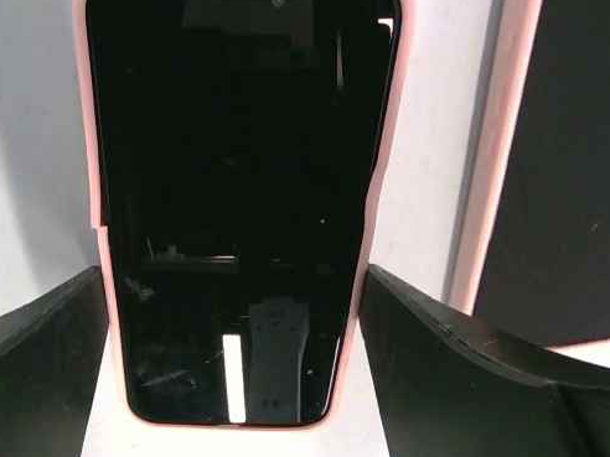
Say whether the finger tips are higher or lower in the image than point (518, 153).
Lower.
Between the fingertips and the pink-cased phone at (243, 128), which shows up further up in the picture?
The pink-cased phone at (243, 128).
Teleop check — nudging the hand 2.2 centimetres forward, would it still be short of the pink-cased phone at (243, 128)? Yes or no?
No.
